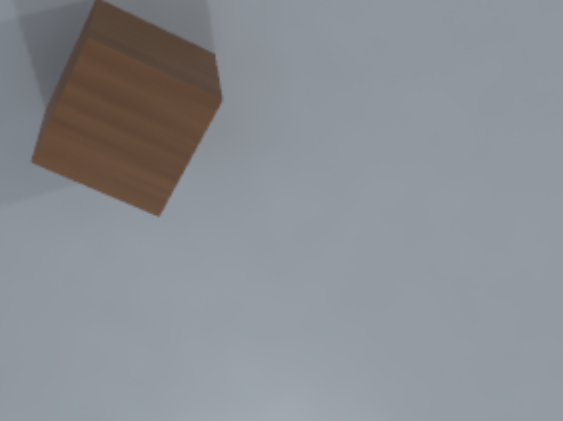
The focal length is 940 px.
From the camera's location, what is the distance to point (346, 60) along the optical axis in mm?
293

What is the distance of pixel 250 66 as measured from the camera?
290 mm

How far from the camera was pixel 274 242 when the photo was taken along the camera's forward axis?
1.048ft

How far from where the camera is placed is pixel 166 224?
12.26 inches

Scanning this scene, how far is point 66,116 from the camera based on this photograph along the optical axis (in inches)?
9.78

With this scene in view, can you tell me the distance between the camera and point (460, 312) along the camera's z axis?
341 mm

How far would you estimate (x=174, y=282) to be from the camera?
1.057 ft

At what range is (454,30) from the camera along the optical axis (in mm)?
293
